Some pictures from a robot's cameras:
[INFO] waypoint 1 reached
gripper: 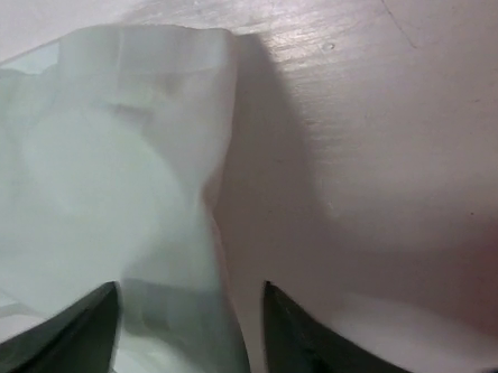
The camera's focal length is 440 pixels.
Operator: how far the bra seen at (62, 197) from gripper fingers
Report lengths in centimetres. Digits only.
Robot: 6.4
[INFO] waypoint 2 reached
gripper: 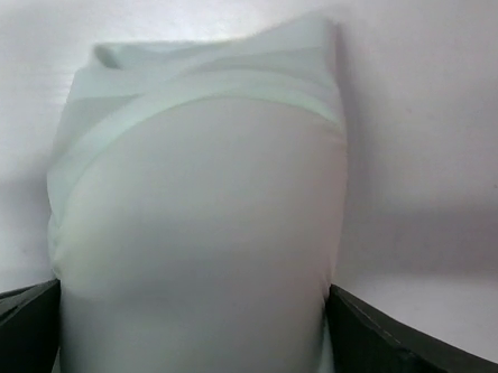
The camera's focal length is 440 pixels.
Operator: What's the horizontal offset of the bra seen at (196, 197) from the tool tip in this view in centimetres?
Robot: right 0.3
